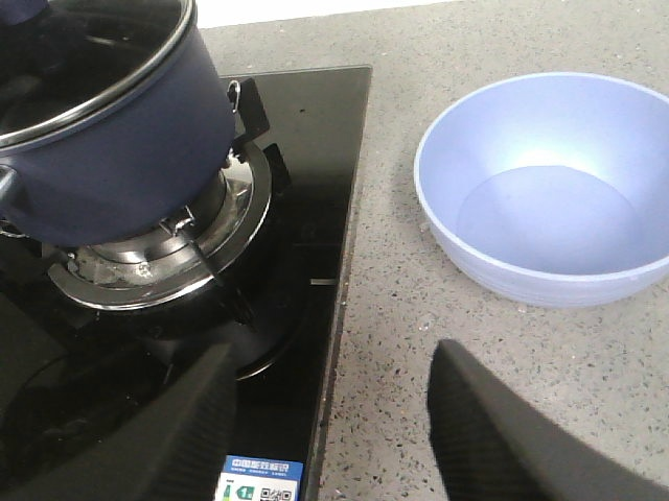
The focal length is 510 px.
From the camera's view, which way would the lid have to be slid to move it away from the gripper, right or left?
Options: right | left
left
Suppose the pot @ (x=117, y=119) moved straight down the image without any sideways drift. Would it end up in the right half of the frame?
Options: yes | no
no
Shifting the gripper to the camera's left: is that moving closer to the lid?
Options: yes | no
yes
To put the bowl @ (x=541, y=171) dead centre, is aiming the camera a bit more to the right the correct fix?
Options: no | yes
yes
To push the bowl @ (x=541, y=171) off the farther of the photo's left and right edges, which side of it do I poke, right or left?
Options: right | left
right
